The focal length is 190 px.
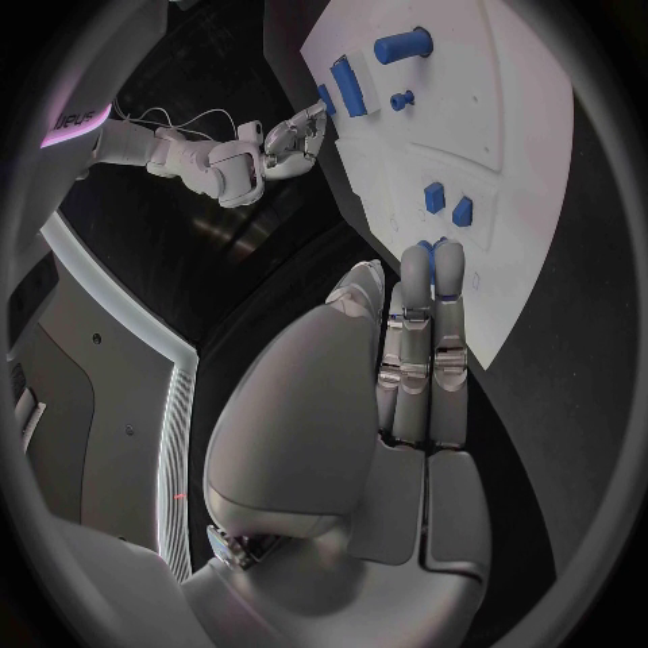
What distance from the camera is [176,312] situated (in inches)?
45.66

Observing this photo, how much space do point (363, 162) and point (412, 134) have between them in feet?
0.469

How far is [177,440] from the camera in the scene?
1.026m

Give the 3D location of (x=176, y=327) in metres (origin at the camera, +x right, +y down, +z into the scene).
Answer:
(-1.268, 0.008, 1.251)

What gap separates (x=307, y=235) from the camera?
3.453 feet

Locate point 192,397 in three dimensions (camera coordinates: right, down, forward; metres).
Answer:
(-1.101, 0.474, 1.237)

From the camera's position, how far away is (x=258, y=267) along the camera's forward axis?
1.121m

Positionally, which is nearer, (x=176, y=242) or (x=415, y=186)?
(x=415, y=186)

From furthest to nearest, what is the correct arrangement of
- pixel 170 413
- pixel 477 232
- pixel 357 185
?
pixel 170 413 > pixel 357 185 > pixel 477 232

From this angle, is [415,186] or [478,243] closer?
[478,243]

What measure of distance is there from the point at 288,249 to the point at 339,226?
33.7 cm

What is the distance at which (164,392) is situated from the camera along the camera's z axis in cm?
105.4

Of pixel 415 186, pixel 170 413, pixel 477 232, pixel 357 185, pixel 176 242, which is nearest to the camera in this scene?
pixel 477 232

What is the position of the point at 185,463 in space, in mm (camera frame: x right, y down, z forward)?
(-1071, 845, 1008)

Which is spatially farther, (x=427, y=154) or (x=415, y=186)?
(x=415, y=186)

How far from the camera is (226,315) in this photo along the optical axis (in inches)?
51.44

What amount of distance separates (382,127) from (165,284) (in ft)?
4.761

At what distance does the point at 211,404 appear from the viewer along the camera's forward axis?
41.26 inches

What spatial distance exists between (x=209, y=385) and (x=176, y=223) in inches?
34.84

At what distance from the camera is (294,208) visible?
92.9 centimetres

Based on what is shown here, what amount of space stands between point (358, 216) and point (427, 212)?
0.335 meters

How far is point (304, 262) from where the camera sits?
101.1 cm

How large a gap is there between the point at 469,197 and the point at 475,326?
14.9 centimetres
